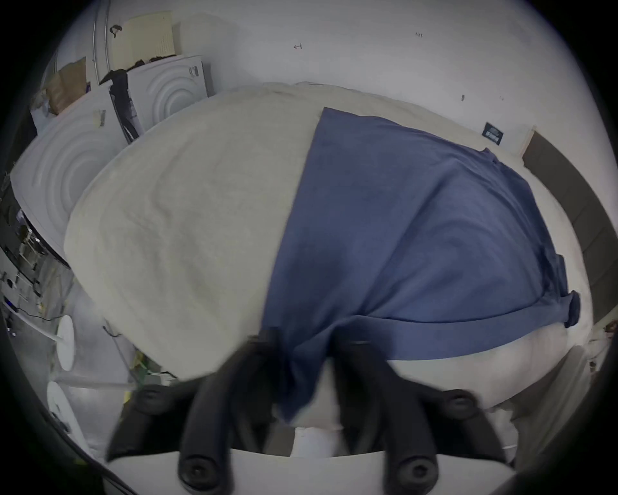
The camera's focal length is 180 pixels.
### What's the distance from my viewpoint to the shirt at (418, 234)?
Roughly 18.0 cm.

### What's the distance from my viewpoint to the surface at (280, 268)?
Roughly 15.3 cm.

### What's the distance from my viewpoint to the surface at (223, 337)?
Roughly 11.3 cm.

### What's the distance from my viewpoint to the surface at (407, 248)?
Roughly 17.0 cm.

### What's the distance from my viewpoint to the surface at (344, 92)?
Roughly 60.8 cm.

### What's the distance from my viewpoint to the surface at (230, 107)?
Roughly 41.7 cm.

